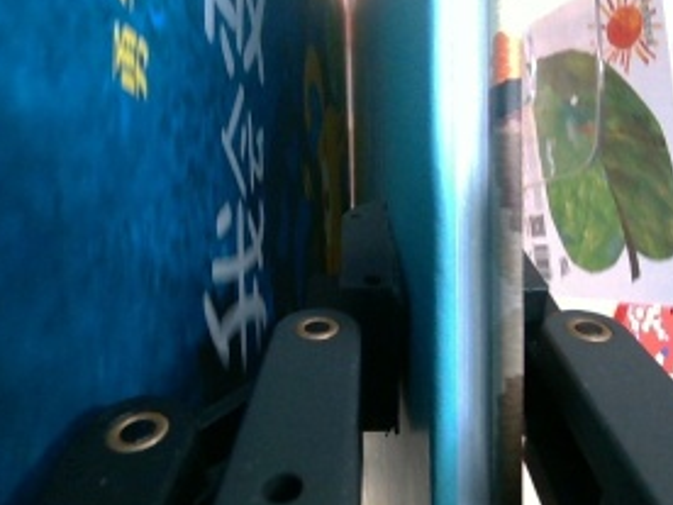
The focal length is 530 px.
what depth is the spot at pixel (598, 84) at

Roughly 11 inches from the viewpoint.

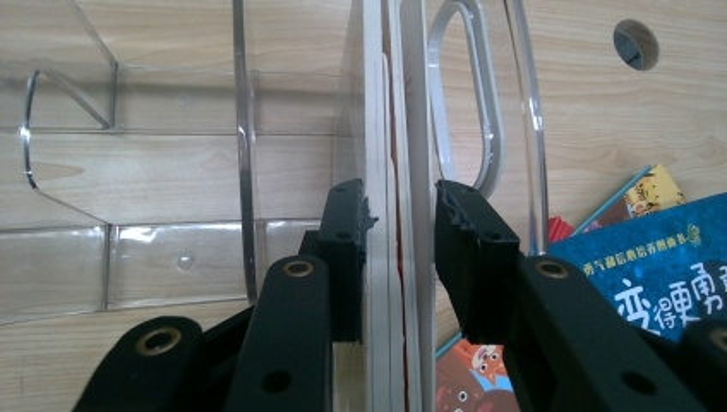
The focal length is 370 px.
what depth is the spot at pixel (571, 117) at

Roughly 12 inches from the viewpoint.

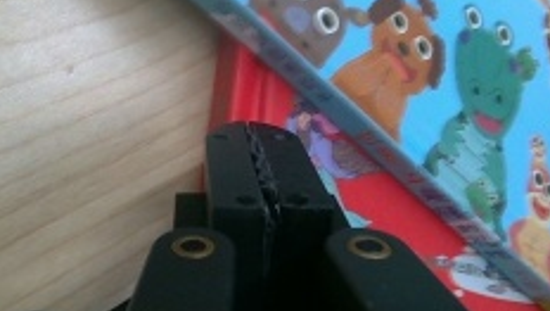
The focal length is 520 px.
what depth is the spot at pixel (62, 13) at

Roughly 4 inches from the viewpoint.

